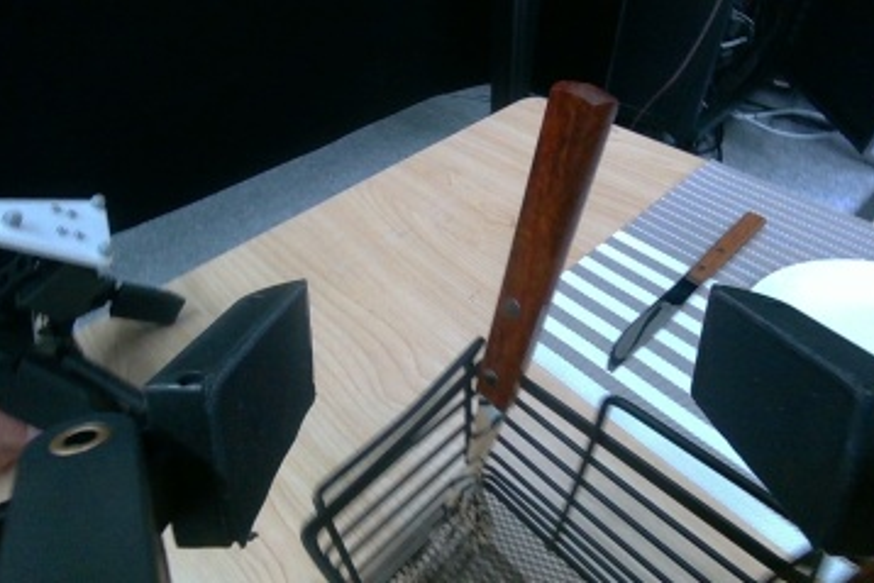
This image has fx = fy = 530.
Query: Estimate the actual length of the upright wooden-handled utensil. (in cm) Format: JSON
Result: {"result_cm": 9.6}
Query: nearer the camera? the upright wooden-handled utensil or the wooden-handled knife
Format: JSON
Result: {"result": "upright wooden-handled utensil"}
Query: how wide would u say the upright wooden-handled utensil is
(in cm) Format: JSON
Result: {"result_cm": 1.5}
